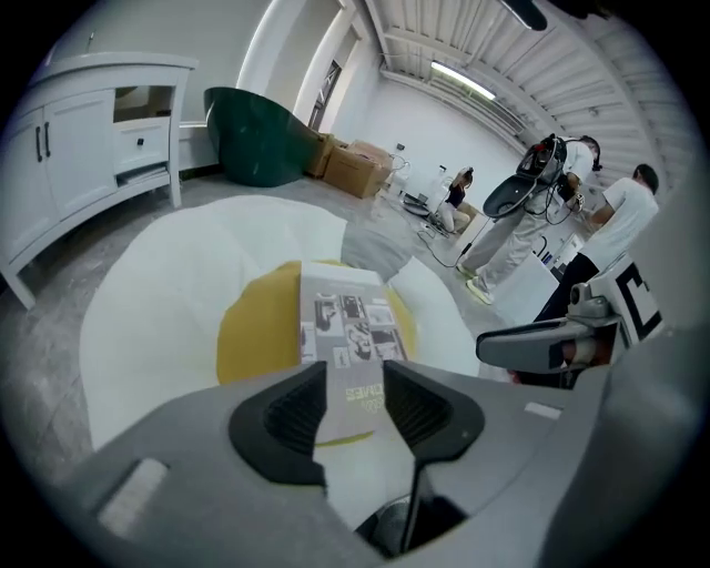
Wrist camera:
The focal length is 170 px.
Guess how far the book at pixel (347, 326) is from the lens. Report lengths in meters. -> 0.241
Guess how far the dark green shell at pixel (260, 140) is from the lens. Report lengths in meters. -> 0.806
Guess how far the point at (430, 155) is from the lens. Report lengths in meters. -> 3.134
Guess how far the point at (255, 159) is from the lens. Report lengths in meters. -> 0.910
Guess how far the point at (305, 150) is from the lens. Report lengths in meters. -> 1.312
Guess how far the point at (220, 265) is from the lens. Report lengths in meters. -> 0.287
